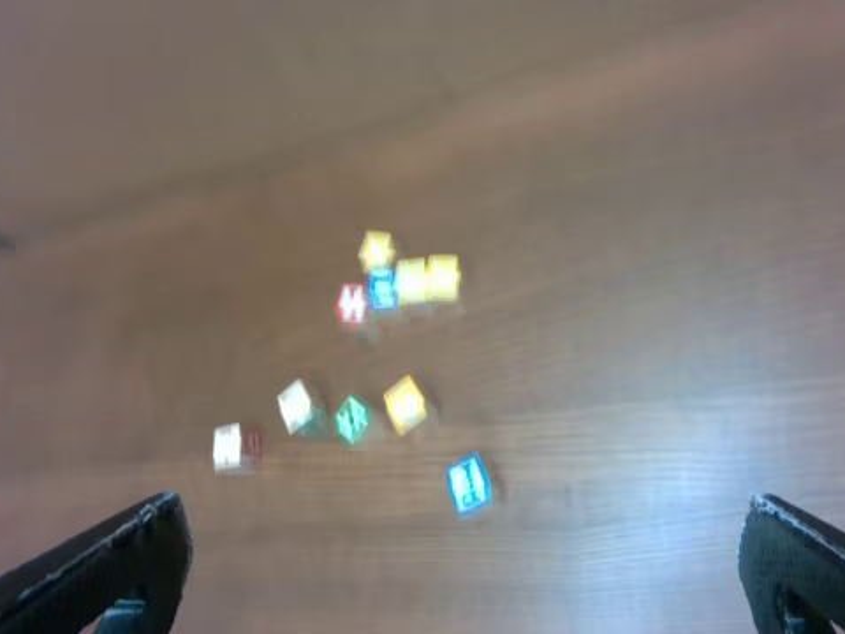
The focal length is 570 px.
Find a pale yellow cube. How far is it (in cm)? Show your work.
Location: (405, 404)
Endpoints: (395, 385), (415, 426)
Size in the image = sqrt((415 - 395)^2 + (426 - 385)^2) = 46 px
True size ≈ 4.0 cm
Distance = focal length * true size / size in the image = 570 * 4.0 / 46 = 49.6 cm
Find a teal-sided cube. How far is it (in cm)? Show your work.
Location: (469, 481)
Endpoints: (460, 462), (478, 509)
Size in the image = sqrt((478 - 460)^2 + (509 - 462)^2) = 50 px
True size ≈ 3.7 cm
Distance = focal length * true size / size in the image = 570 * 3.7 / 50 = 42.2 cm
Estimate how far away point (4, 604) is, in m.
0.059
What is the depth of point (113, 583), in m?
0.075
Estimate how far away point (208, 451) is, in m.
0.584
